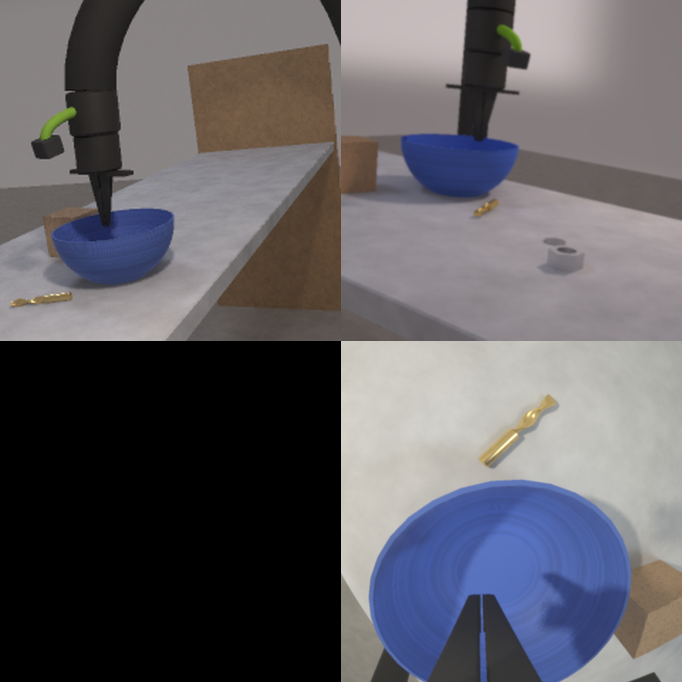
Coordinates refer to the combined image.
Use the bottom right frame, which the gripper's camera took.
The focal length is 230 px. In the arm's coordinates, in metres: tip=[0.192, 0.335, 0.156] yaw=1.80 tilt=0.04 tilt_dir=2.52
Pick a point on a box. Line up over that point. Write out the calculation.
Box: at (657, 608)
Where the gripper would land: (477, 547)
Error right in the image ≈ 0.152 m
Error up in the image ≈ -0.045 m
Image right, in the arm's axes = (cos(yaw), sin(yaw)) = (cos(1.80), sin(1.80)) = (-0.227, 0.974)
Image up, in the arm's axes = (-sin(yaw), cos(yaw)) = (-0.974, -0.227)
Move = error right × image right + error up × image up = 0.152 × (-0.227, 0.974) + (-0.045) × (-0.974, -0.227) = (0.009, 0.158) m
New position = tip + move = (0.192, 0.335) + (0.009, 0.158) = (0.201, 0.493) m
Length of the move = √(0.009² + 0.158²) = 0.158 m
Lined up already (within 0.02 m)? 0.158 ≥ 0.02, so no
